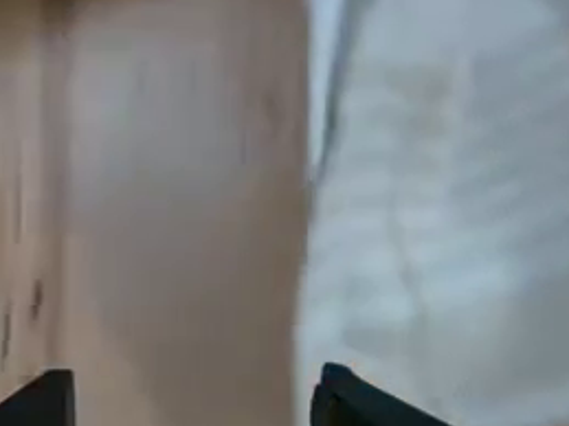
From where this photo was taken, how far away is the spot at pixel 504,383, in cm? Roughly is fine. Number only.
16
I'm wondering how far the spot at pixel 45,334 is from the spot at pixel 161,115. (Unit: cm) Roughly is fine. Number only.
6
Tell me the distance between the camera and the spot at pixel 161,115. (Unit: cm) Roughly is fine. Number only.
17
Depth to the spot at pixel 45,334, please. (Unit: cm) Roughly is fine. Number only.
15
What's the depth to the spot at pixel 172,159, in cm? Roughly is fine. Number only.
17
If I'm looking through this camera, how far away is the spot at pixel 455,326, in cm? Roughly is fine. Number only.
17
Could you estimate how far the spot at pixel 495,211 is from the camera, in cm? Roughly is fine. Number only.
17
